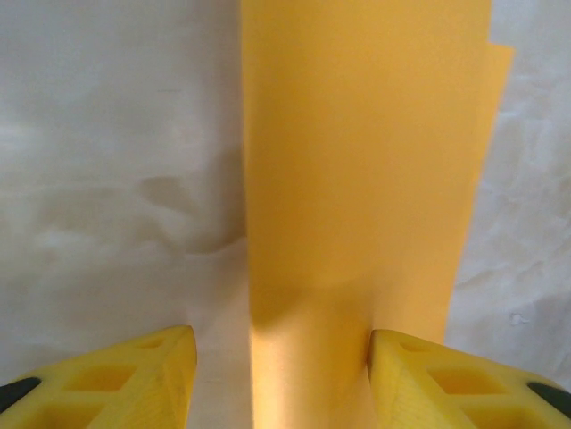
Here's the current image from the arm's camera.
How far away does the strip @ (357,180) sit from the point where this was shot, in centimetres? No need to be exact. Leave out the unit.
10
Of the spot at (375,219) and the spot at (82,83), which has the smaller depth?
spot at (82,83)
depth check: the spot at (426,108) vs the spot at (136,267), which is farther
spot at (426,108)
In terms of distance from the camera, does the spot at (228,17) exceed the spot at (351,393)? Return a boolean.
False
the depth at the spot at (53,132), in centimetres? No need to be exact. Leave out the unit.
7
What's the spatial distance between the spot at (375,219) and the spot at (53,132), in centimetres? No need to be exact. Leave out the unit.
8
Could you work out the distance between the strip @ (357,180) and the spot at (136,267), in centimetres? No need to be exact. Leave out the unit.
6
